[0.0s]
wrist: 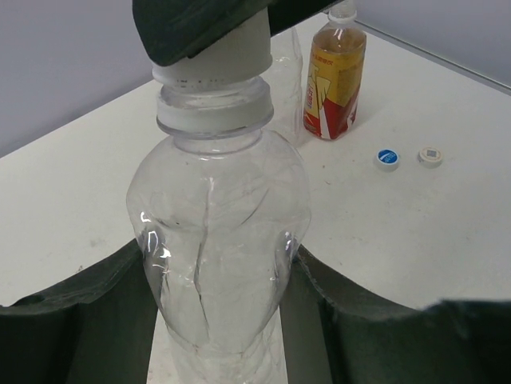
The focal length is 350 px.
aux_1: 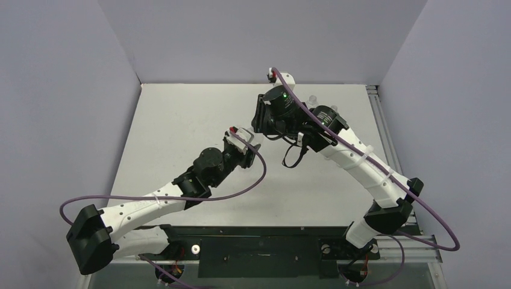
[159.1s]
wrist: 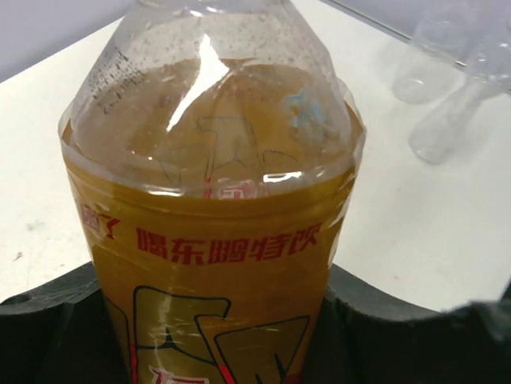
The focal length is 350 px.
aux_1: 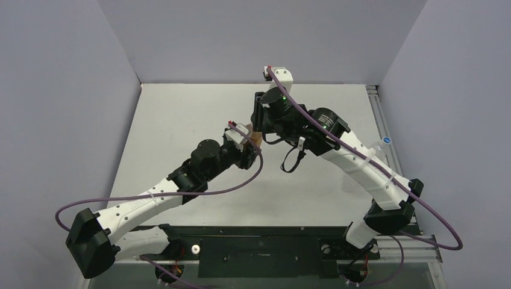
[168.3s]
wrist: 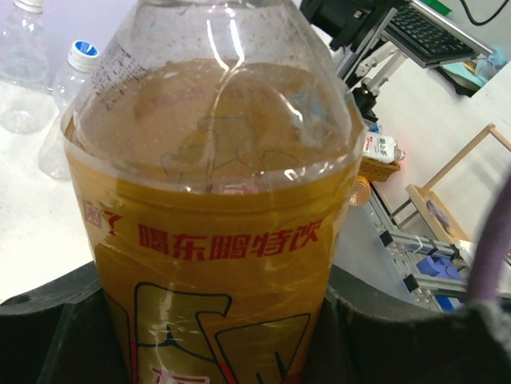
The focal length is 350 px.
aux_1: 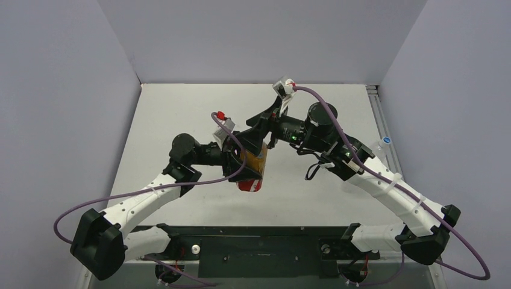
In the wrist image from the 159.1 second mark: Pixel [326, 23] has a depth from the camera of 24.7 inches.
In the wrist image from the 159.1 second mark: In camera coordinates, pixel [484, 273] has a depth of 15.9 inches.
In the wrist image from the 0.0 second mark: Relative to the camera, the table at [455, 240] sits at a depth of 16.3 inches.
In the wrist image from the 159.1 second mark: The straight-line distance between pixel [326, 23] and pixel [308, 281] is 25.5 inches.
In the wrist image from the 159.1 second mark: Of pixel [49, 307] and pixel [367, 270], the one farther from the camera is pixel [367, 270].
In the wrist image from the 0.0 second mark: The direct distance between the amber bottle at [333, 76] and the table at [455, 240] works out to 9.5 inches.
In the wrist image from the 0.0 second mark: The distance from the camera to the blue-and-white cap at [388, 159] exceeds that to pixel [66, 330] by 16.5 inches.
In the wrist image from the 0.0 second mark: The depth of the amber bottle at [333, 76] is 17.2 inches.
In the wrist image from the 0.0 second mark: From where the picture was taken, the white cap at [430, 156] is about 18.9 inches away.
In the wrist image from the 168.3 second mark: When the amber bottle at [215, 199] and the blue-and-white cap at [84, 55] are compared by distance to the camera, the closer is the amber bottle.
